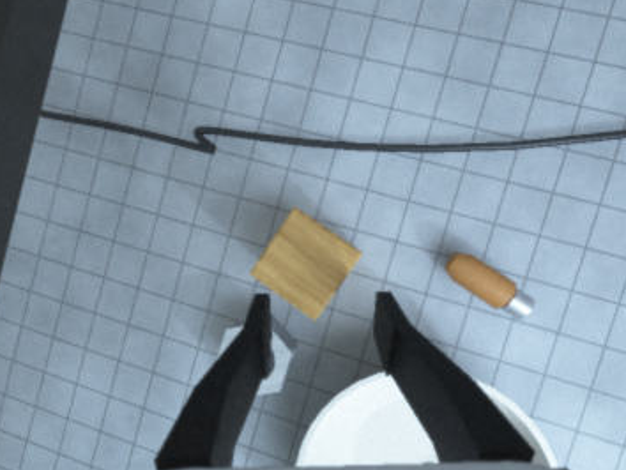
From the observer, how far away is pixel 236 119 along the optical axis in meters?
0.226

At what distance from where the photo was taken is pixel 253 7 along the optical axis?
0.742ft

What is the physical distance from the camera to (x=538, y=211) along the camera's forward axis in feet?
0.680

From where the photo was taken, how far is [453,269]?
0.198 meters

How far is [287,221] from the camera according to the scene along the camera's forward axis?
181mm

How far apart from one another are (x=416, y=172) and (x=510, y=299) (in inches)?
3.27

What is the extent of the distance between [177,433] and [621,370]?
0.227 metres

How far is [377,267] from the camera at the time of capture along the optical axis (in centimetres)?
21.5

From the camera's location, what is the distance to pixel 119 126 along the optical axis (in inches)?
9.03

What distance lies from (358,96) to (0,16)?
120.3 cm

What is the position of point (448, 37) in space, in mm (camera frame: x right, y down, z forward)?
(75, -109, 214)

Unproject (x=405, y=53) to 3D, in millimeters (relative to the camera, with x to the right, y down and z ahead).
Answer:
(52, -102, 216)

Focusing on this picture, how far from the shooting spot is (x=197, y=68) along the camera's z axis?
229mm
